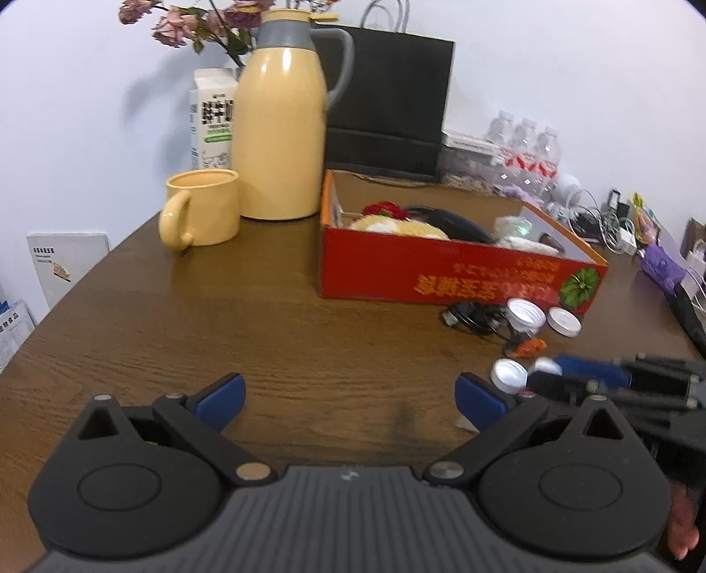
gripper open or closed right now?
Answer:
Open
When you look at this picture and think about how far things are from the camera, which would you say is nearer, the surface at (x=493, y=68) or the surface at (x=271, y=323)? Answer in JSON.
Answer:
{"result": "surface at (x=271, y=323)"}
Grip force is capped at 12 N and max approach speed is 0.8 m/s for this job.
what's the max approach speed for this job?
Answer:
The max approach speed is 0.8 m/s.
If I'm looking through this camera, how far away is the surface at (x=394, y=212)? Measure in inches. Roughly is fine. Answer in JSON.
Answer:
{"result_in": 13}
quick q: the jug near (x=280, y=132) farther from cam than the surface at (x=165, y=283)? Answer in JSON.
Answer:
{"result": true}
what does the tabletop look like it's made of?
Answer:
It looks like dark brown wood.
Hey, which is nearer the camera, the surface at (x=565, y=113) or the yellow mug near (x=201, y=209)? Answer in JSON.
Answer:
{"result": "yellow mug near (x=201, y=209)"}
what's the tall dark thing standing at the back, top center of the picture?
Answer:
It's a black bag with handles.
